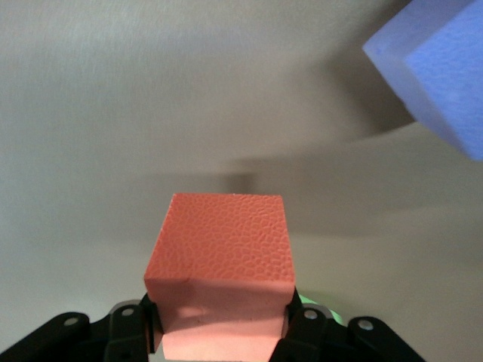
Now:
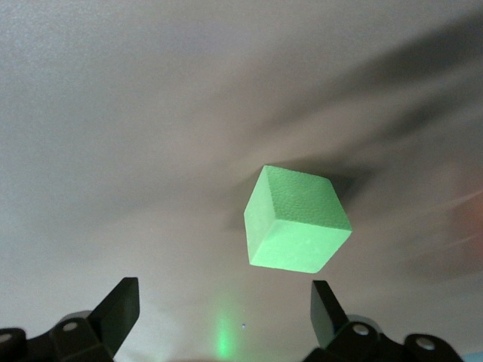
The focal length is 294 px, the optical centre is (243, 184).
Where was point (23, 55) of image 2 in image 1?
[120, 158]
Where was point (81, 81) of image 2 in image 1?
[156, 186]
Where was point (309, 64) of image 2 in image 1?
[347, 226]
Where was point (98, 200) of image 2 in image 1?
[124, 272]
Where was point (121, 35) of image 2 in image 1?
[204, 167]
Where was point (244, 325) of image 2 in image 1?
out of view
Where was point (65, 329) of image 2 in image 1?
on the gripper
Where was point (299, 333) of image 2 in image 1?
out of view
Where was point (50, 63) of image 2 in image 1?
[138, 168]
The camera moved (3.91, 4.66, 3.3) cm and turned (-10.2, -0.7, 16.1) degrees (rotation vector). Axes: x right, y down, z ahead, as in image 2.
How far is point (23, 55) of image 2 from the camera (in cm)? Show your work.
Same point in image 1: (120, 158)
Lens distortion: small
With the camera's turn undone = (120, 158) rotated by (10.2, 0.7, -16.1) degrees = (112, 141)
Disparity in x = 112 - 23 = 89 px
Pixels from centre = 112 - 243 = -131 px
Depth = (focal length * move right - pixels from centre * move ahead) / disparity = (294 * 3.91 - (-131) * 3.3) / 89 = (1149.54 - (-432.3)) / 89 = 1581.84 / 89 = 17.8 cm
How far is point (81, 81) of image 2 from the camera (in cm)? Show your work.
Same point in image 1: (156, 186)
Lens distortion: small
With the camera's turn undone = (156, 186) rotated by (10.2, 0.7, -16.1) degrees = (156, 158)
Disparity in y = 158 - 81 = 77 px
Pixels from centre = 158 - 184 = -26 px
Depth = (focal length * move down - pixels from centre * move ahead) / disparity = (294 * 4.66 - (-26) * 3.3) / 77 = (1370.04 - (-85.8)) / 77 = 1455.84 / 77 = 18.9 cm
